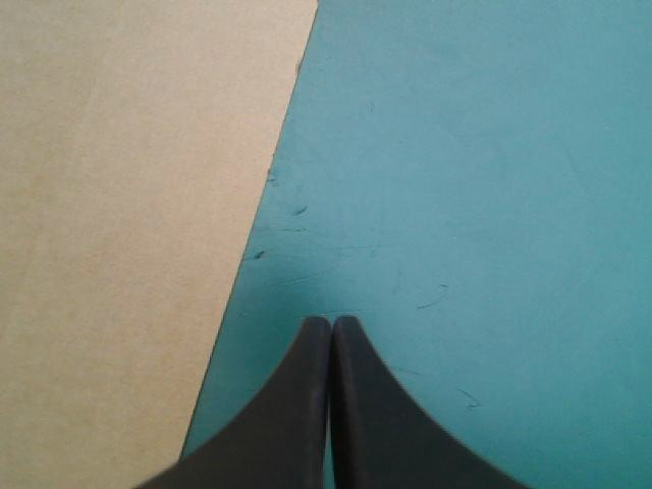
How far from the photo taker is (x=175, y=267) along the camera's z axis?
0.263m

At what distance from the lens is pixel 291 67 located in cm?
28.1

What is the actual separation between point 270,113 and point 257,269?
0.086 metres

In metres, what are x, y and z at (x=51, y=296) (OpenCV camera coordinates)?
(-0.138, 0.038, 0.256)

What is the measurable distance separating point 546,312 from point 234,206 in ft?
0.589

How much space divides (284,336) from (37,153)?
0.527 ft

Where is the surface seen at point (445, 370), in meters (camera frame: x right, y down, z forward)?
(0.064, 0.080, 0.269)

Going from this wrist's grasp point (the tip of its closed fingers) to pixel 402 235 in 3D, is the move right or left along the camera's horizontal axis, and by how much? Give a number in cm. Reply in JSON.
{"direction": "right", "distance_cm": 4.2}

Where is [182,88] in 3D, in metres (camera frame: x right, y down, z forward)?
(-0.077, -0.072, 0.275)

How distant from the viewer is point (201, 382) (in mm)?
259

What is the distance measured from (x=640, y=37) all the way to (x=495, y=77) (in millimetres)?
94

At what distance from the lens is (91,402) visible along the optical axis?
0.252 meters

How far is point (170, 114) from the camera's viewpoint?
272mm

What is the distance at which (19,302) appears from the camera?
255mm

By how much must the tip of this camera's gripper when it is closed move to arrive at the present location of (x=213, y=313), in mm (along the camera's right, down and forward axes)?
(-59, 16, 140)

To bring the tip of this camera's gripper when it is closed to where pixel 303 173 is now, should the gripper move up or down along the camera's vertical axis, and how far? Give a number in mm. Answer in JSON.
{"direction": "up", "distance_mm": 58}

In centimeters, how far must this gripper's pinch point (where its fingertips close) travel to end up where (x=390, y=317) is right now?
15.3

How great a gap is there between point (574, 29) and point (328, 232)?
0.189 m

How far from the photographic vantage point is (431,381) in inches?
10.55

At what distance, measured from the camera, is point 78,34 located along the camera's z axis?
0.273 m

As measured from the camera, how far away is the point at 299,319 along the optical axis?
0.876 feet
